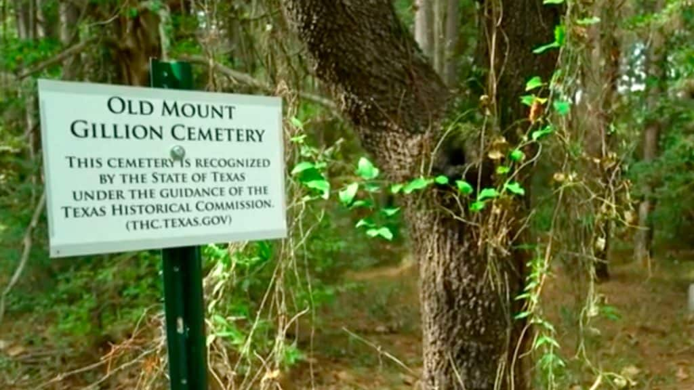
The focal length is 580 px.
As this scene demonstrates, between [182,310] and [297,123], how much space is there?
2.59 feet

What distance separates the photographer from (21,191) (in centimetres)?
423

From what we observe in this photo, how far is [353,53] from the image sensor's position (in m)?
1.73

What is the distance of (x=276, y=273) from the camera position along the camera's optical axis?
2016 millimetres

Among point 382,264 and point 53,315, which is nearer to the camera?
point 53,315

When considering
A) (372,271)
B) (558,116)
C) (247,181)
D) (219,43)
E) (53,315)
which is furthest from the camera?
(372,271)

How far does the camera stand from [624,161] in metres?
2.29

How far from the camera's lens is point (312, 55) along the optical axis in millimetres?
1773

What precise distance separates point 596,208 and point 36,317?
4.19 metres

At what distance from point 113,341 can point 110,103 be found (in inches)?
123

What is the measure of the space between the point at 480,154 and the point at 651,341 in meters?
4.29

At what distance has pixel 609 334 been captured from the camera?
16.9 ft

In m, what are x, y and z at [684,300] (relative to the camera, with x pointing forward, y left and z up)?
(6.38, -3.70, -1.16)

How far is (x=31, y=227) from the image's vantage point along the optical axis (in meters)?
3.40

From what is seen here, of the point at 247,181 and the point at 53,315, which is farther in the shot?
the point at 53,315

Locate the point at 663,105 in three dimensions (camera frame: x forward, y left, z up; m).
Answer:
(5.64, -3.07, 0.87)

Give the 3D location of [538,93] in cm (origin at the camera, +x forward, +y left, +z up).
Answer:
(182, -60, 32)

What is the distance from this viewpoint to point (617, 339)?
4906mm

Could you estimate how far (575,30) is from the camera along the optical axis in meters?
1.70

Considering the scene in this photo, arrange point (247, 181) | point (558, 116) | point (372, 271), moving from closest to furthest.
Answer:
point (247, 181), point (558, 116), point (372, 271)

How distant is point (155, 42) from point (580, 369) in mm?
3461

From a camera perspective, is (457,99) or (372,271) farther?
(372,271)

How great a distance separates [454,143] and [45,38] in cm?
372
